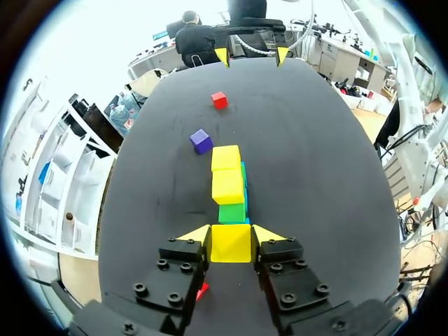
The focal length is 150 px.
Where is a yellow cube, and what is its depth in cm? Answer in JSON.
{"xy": [227, 185], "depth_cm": 14.7}
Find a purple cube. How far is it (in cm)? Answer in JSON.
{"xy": [201, 140], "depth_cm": 26.2}
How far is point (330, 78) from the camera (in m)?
1.248
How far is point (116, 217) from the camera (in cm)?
24.2
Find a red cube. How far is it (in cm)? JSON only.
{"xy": [220, 99], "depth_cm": 32.5}
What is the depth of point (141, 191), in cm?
26.4
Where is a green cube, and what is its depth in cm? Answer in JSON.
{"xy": [232, 213], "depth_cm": 16.2}
